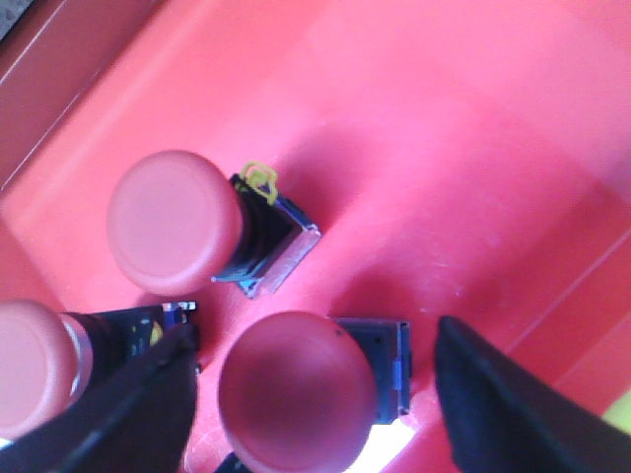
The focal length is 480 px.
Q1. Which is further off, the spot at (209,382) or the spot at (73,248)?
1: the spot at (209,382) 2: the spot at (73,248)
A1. 2

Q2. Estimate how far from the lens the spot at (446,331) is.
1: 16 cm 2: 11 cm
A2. 2

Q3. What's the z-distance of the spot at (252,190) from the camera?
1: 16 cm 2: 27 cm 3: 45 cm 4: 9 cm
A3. 1

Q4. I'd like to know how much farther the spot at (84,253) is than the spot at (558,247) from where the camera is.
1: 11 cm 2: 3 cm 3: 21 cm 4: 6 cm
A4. 4

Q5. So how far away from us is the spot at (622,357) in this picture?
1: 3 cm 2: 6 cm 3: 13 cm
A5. 3

